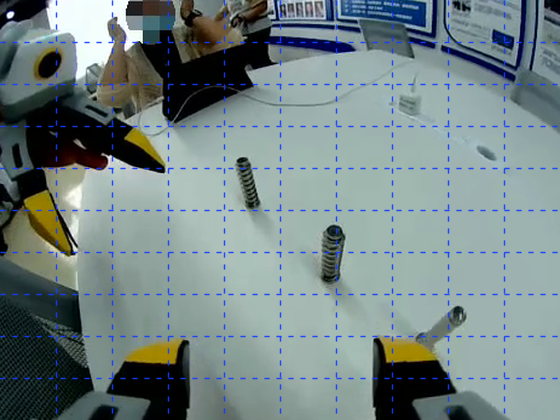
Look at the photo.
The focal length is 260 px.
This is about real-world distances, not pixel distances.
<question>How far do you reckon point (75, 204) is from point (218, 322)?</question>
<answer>230.5 cm.</answer>
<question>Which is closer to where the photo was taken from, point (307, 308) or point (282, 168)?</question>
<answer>Point (307, 308).</answer>
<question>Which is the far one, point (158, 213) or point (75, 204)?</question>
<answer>Point (75, 204).</answer>
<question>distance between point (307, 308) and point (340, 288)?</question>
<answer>3.2 cm.</answer>
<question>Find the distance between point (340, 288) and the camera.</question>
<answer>19.6 cm.</answer>
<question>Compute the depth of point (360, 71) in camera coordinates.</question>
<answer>63.5 cm.</answer>
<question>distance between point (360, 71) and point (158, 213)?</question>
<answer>65.7 cm.</answer>
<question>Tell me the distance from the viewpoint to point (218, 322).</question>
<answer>18.5 cm.</answer>
